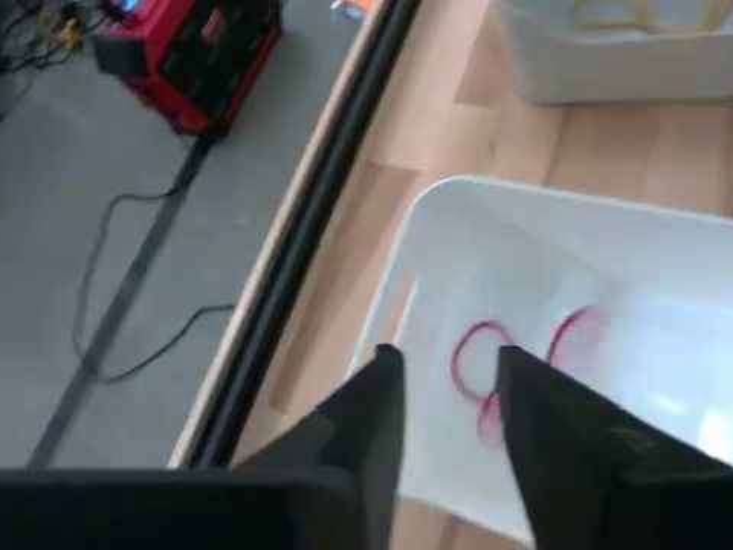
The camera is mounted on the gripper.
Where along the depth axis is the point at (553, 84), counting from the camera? About 0.286 meters.
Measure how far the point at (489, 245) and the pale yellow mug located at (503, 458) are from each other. I can't answer that: there isn't a pale yellow mug in the photo.
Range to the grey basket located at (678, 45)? Maybe 0.234 meters.
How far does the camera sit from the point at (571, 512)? About 0.066 meters from the camera.
